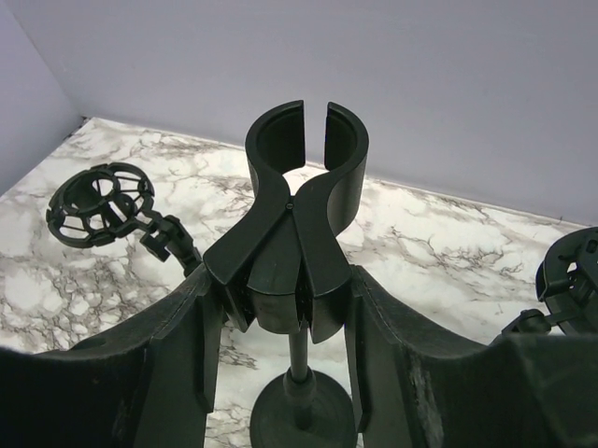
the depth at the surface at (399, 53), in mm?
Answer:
It's 428 millimeters away.
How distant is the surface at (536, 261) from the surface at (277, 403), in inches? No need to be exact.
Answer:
Around 15 inches.
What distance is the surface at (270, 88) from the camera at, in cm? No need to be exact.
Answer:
About 54 centimeters from the camera.
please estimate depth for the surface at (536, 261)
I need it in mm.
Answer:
It's about 470 millimeters away.
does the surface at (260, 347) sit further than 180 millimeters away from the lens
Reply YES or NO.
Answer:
YES.
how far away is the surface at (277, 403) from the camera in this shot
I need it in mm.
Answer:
Maybe 381 millimeters.
